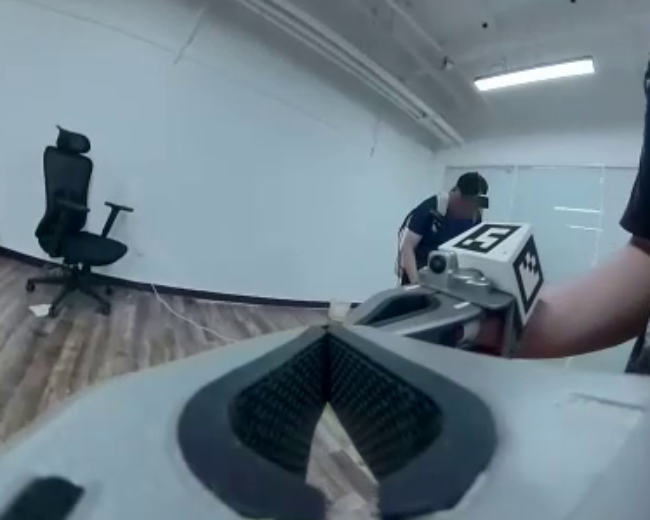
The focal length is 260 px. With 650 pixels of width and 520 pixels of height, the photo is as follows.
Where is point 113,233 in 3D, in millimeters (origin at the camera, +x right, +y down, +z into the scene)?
(-1804, -144, 1900)

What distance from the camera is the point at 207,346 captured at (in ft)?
5.79

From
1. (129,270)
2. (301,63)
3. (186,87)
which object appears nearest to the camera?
(186,87)

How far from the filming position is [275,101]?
232.8 cm

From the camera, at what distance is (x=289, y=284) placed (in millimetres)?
3002

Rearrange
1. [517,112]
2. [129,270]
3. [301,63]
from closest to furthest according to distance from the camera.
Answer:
[129,270], [301,63], [517,112]

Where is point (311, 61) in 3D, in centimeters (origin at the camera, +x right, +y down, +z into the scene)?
(-14.5, -219.6, 239.9)

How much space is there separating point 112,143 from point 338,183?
7.737 ft

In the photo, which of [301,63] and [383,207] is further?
[383,207]

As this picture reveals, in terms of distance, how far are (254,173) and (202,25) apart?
156.4 cm

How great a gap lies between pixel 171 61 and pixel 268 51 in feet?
3.27

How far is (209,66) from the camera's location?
1882 millimetres

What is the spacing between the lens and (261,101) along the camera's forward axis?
2.25 meters

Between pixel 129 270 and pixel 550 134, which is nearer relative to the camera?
pixel 129 270

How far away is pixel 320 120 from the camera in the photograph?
266.7cm

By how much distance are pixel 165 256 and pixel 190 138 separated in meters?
1.10

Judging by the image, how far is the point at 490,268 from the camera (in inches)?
7.60

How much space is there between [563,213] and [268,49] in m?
3.80

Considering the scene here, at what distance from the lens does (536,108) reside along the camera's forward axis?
2.62m

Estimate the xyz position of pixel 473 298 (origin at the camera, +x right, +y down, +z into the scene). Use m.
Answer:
(0.112, 0.032, 0.188)

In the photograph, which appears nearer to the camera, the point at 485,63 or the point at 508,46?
the point at 508,46

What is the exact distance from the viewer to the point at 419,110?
114.51 inches

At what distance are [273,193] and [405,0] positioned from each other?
275.8cm
